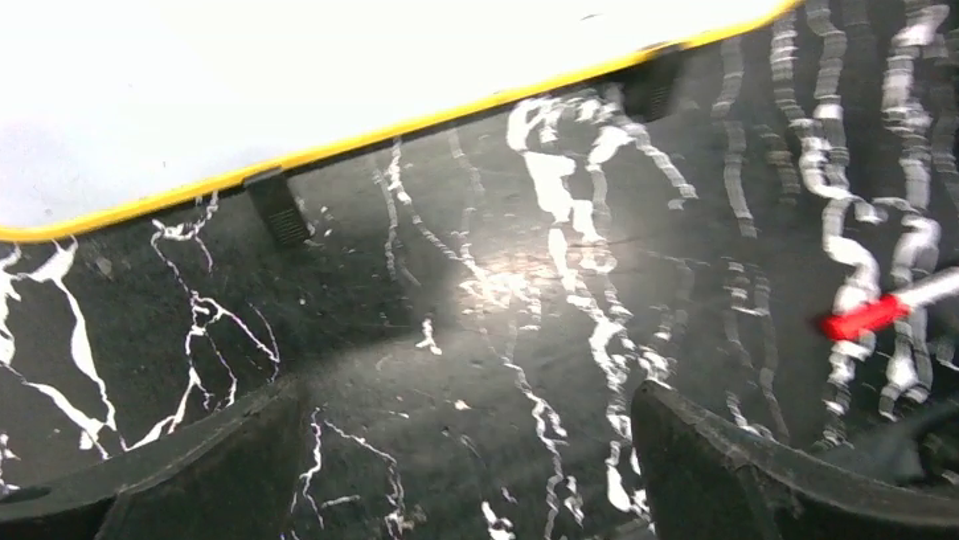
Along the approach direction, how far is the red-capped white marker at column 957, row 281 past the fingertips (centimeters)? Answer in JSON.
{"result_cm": 12.9}

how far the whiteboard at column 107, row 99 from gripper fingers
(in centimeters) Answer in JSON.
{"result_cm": 12.0}

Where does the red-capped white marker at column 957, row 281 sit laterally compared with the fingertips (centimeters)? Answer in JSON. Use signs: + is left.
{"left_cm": -26.1}

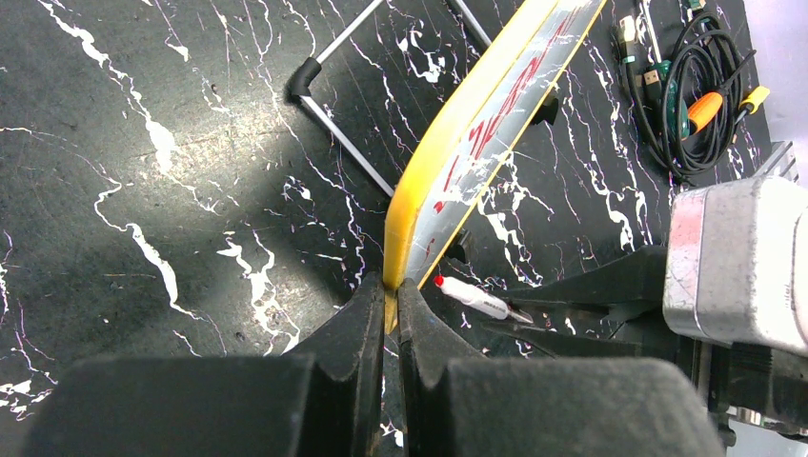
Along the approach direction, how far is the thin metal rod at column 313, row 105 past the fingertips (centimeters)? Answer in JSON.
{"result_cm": 14.7}

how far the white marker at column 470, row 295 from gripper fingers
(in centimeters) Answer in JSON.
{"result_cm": 6.4}

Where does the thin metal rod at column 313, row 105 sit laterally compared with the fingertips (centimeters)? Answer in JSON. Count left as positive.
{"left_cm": 5.1}

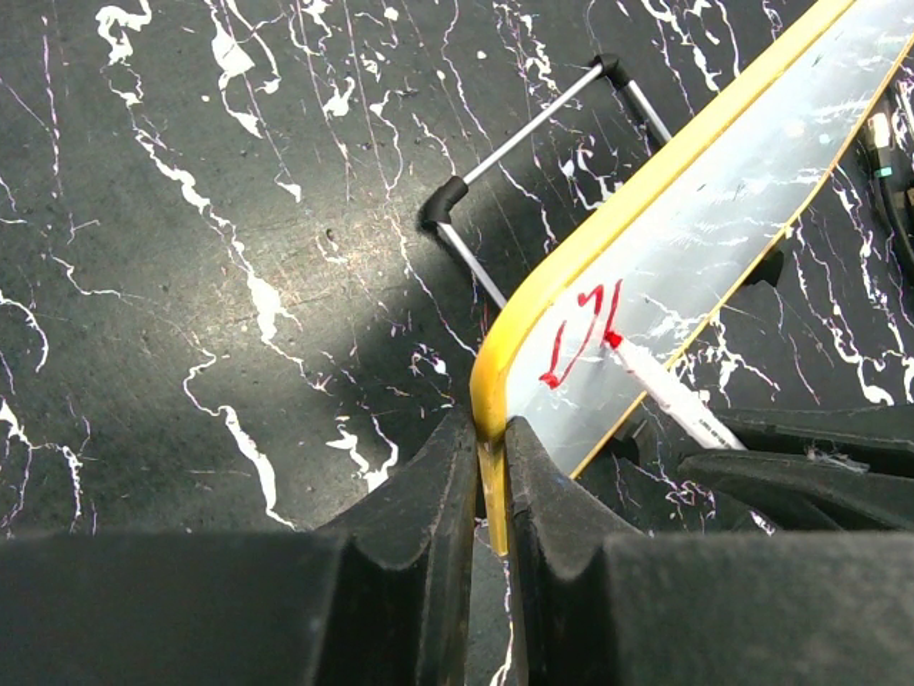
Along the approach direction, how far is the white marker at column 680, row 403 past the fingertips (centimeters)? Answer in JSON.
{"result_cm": 2.2}

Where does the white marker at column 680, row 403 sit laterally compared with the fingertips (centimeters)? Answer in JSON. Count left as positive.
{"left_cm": -5.6}

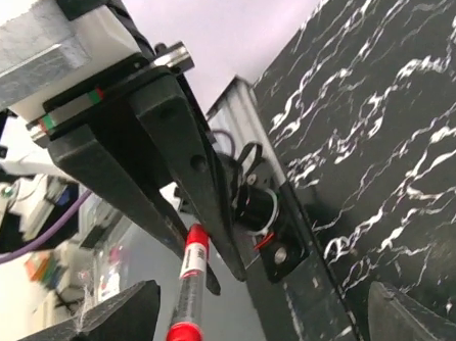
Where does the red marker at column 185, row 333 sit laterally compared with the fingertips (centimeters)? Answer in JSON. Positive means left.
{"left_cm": 2.0}

